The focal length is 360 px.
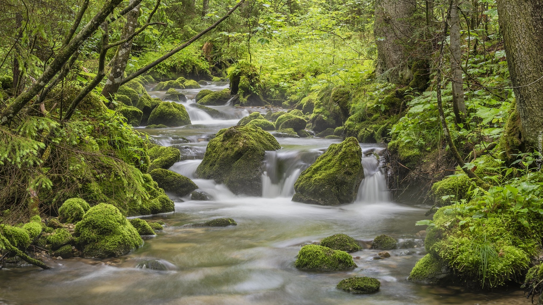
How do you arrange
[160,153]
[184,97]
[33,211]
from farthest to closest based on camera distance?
[184,97], [160,153], [33,211]

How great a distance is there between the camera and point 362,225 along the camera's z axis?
24.5 ft

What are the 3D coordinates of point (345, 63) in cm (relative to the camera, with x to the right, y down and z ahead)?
(255, -305, 1245)

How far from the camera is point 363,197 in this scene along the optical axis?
933 centimetres

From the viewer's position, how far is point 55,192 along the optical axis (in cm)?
594

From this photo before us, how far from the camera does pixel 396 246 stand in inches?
230

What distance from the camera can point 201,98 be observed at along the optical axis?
2120 cm

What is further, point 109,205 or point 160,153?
point 160,153

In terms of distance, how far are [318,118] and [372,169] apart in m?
5.99

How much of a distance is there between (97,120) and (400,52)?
771 centimetres

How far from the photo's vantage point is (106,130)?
6.99 metres

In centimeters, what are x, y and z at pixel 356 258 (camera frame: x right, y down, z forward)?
(128, 160, 547)

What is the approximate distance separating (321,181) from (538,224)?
17.9 feet

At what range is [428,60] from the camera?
9172 mm

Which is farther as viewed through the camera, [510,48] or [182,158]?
[182,158]

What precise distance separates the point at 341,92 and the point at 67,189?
36.4 feet

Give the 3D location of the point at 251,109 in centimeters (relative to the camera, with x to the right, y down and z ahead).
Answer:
(-106, -231, 1955)

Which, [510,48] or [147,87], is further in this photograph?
[147,87]

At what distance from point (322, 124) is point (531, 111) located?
11.0 metres

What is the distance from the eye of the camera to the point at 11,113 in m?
2.57

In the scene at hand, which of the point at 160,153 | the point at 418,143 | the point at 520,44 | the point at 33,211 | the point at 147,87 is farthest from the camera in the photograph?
the point at 147,87

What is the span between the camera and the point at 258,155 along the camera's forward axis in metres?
10.8

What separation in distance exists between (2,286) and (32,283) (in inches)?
11.8
